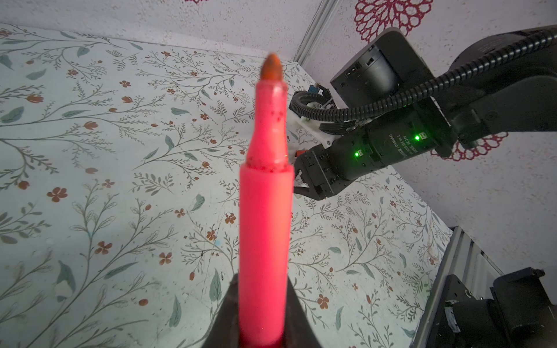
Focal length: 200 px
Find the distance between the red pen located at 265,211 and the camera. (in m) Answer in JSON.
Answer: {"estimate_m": 0.052}
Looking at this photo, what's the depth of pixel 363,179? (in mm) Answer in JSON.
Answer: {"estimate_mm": 509}
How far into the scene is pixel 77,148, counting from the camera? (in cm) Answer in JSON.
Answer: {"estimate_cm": 23.1}
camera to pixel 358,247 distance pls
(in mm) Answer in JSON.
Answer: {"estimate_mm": 371}
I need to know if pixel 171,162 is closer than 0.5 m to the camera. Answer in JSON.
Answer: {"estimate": true}
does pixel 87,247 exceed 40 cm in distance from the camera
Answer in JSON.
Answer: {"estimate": false}
